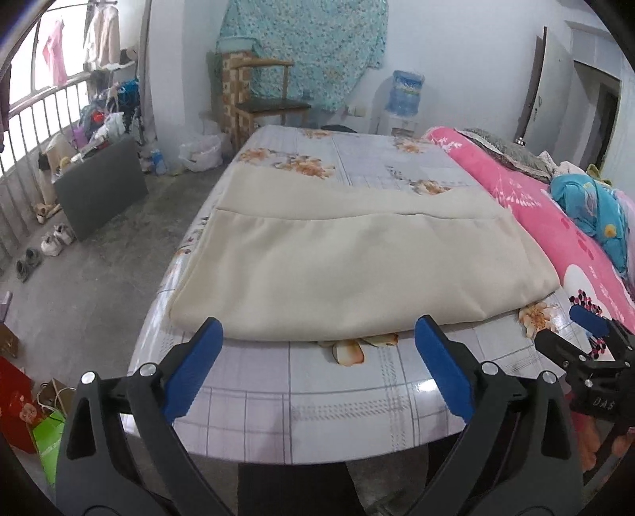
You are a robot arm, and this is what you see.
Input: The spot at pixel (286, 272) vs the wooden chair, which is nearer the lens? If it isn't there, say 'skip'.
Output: spot at pixel (286, 272)
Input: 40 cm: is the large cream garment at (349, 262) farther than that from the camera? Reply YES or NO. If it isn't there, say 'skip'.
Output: NO
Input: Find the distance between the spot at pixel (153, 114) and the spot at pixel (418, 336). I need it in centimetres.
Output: 199
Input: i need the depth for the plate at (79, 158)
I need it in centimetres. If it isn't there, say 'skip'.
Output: skip
